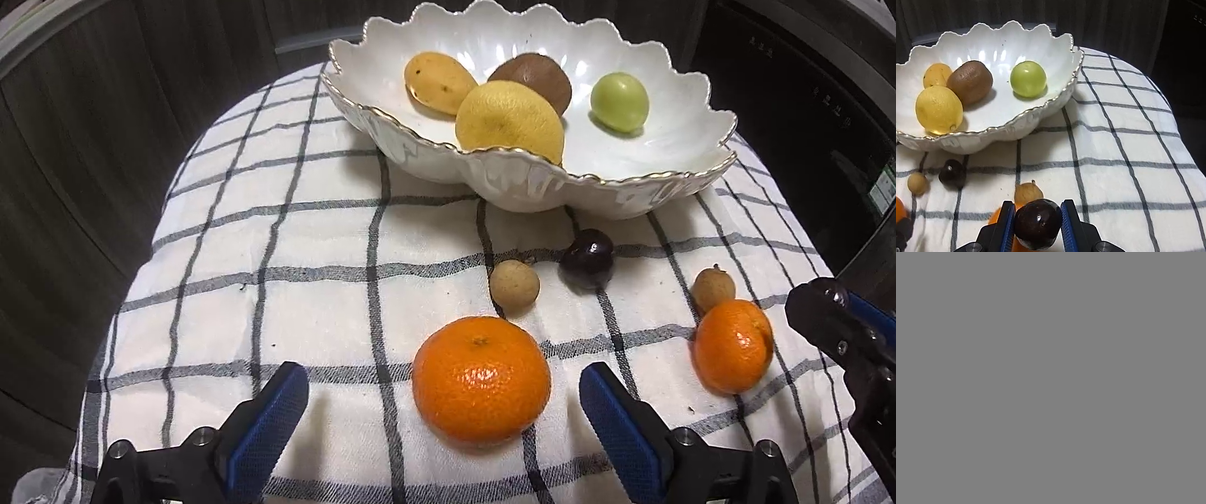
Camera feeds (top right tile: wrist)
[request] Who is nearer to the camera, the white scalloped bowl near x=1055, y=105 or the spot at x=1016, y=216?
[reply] the spot at x=1016, y=216
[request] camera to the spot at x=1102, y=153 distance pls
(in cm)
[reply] 23.5 cm
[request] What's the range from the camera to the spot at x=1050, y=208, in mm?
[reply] 104 mm
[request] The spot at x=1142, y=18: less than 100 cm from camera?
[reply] yes
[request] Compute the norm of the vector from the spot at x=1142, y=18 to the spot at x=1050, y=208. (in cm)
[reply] 83.1 cm
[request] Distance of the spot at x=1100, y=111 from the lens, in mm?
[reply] 287 mm
